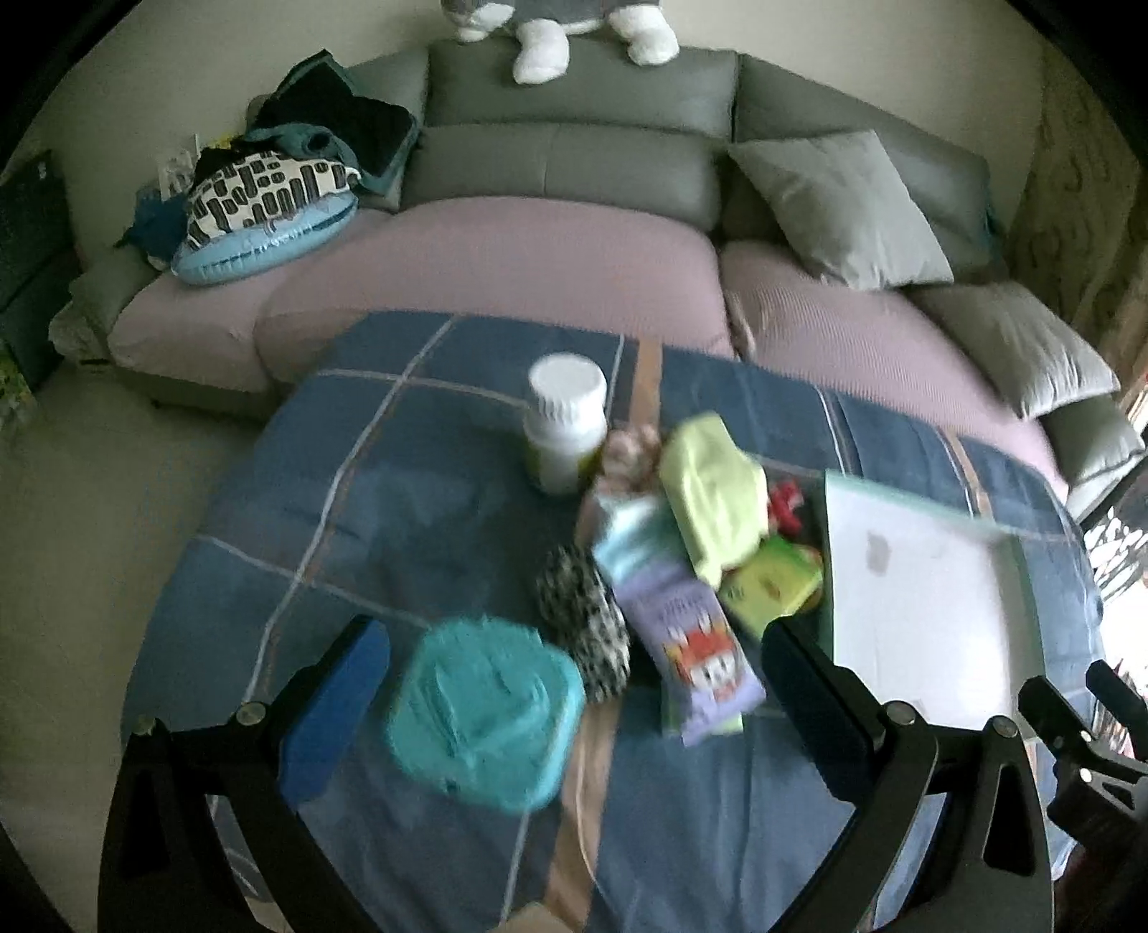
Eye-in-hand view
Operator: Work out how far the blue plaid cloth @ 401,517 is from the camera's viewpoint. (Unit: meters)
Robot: 0.307 m
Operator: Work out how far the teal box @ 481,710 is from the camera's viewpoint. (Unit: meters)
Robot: 0.165 m
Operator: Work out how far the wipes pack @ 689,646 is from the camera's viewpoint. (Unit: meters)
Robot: 0.224 m
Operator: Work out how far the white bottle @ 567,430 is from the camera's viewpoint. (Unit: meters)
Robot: 0.279 m
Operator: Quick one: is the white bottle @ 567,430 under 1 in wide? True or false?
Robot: False
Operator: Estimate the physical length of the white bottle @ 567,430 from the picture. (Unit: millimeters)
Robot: 102 mm
